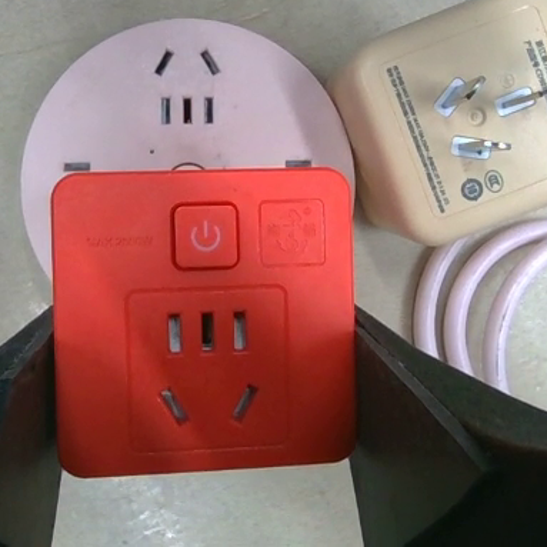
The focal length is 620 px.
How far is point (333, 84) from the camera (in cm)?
17.7
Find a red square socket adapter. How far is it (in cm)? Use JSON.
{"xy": [207, 386], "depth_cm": 11.8}
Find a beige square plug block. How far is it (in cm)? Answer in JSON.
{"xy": [469, 157], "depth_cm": 15.6}
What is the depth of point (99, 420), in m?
0.117
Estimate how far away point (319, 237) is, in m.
0.124
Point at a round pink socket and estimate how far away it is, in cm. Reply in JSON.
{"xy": [186, 96], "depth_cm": 18.4}
